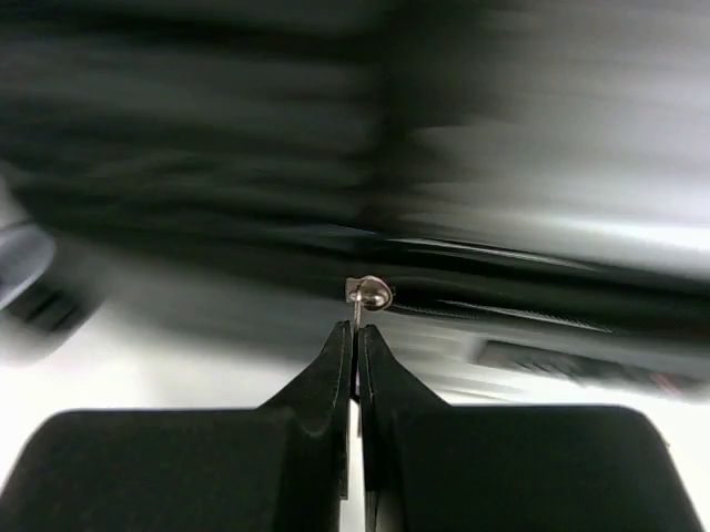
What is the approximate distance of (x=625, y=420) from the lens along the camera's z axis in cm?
3.3

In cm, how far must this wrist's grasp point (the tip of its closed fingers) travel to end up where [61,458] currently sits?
12.0

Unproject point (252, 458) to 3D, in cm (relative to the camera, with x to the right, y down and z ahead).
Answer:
(-0.8, 1.3, 3.1)

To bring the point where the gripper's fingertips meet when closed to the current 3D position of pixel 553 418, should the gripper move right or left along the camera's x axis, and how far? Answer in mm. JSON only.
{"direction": "right", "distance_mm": 17}

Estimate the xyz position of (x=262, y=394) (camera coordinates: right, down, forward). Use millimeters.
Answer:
(-56, 68, 243)

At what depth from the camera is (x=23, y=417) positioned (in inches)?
8.87

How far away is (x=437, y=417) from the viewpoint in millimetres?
33

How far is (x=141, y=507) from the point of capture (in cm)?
2.9

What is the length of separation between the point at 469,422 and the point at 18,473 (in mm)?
33

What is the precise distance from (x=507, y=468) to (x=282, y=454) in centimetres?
1.6

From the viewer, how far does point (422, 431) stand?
1.28 inches

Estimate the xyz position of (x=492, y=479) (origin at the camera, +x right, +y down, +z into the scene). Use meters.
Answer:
(0.009, 0.014, 0.030)

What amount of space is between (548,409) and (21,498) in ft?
0.125

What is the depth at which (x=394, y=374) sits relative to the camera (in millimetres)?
98

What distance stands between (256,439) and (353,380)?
0.218ft

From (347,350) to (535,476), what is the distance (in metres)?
0.088

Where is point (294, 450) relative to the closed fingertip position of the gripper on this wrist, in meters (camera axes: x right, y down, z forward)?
(-0.003, -0.006, -0.112)

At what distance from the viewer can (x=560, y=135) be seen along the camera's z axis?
159 millimetres

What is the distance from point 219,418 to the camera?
3.3 centimetres

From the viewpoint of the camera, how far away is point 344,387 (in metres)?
0.091

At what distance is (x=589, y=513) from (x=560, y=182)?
0.524ft
